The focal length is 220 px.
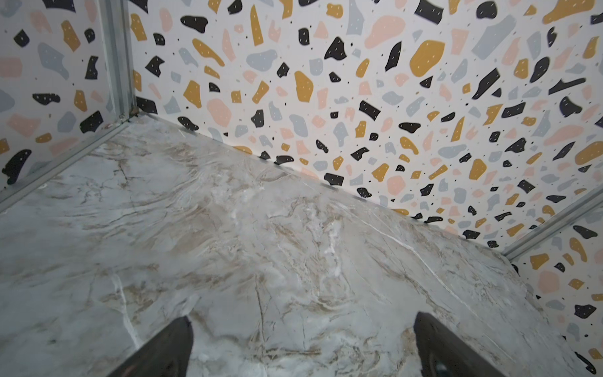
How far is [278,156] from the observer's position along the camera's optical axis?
0.60 meters

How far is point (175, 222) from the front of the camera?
0.36 metres

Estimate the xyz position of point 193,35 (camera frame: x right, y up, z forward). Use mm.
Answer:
(-212, 281, 459)

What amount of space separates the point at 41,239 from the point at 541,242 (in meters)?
1.15

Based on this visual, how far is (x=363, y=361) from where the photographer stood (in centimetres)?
31.5

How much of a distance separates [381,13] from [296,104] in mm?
223

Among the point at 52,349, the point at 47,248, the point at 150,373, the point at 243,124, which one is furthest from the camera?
the point at 243,124

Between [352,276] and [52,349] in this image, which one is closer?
[52,349]

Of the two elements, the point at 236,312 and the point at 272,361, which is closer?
the point at 272,361

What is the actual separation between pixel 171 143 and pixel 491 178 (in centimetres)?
80.5

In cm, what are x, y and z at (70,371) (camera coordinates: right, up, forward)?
(-22.2, -16.5, 21.0)

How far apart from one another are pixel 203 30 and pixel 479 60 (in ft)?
1.81

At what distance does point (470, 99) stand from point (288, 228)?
480 millimetres

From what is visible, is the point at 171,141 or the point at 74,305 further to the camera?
the point at 171,141

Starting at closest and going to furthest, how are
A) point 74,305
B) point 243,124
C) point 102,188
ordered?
point 74,305 → point 102,188 → point 243,124

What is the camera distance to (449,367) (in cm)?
7.0

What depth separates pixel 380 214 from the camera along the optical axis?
1.985ft

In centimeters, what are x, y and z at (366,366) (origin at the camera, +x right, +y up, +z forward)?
(9.4, -24.0, 31.2)

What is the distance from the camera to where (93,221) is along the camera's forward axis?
0.32 meters

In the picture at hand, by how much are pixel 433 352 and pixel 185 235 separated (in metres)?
0.36

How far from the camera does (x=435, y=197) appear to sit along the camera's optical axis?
65.0 cm

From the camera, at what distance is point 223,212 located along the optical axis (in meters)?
0.41

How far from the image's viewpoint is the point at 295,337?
306 mm
